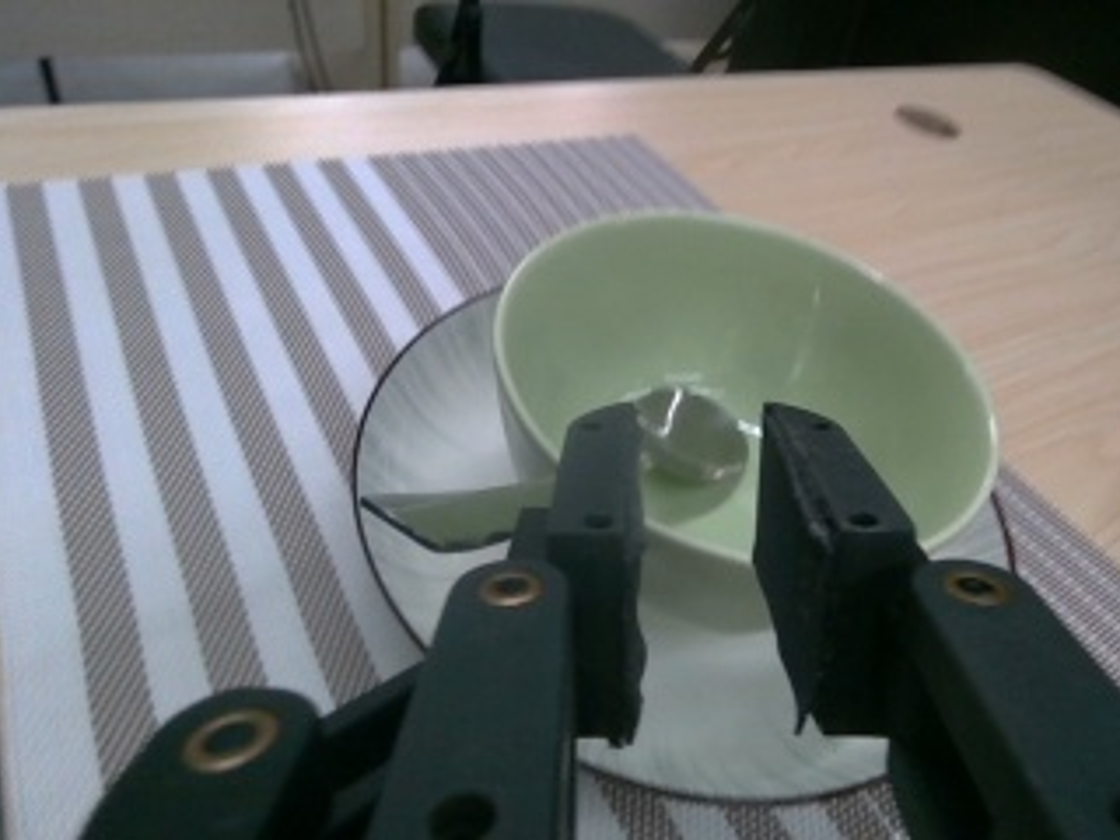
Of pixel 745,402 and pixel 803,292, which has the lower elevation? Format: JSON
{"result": "pixel 745,402"}
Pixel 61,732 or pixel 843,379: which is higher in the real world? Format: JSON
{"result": "pixel 843,379"}
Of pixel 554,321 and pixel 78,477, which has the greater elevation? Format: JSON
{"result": "pixel 554,321"}
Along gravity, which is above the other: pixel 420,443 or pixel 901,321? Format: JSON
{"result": "pixel 901,321"}
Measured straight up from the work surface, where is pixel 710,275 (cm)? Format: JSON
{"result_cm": 6.0}
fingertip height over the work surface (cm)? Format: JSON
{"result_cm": 10.1}
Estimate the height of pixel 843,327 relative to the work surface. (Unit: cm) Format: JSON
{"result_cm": 6.0}
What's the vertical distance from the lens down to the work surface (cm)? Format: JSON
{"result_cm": 18.3}
